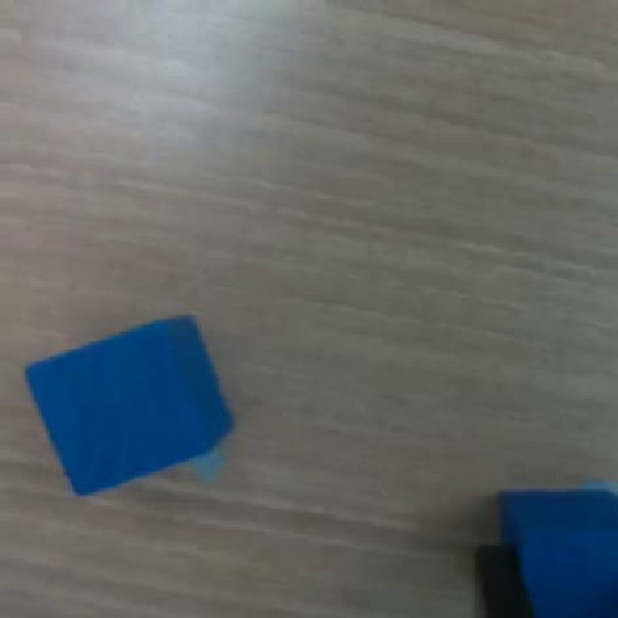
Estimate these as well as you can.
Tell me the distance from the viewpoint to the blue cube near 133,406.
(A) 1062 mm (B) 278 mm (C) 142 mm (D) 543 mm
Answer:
(C) 142 mm
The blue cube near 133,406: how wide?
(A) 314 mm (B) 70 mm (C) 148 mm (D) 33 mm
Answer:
(D) 33 mm
